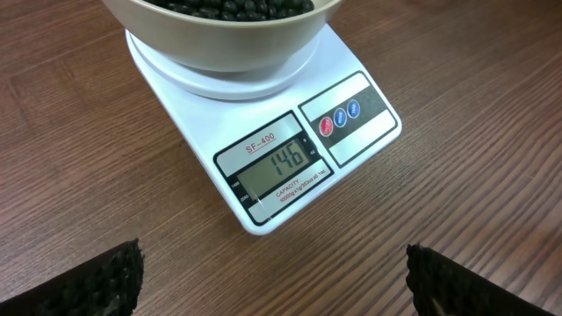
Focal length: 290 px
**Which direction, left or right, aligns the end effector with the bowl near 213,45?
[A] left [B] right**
A

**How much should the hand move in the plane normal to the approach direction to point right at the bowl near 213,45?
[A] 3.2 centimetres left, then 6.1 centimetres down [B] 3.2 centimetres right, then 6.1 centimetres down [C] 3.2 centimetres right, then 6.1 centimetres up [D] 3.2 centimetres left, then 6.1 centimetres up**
D

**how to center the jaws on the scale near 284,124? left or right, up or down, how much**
0.2 centimetres right, then 0.4 centimetres up

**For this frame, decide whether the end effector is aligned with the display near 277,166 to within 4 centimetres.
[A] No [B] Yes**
B

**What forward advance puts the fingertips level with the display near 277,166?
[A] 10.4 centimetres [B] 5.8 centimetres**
A

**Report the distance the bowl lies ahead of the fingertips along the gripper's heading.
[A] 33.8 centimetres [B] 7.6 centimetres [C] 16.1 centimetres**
B

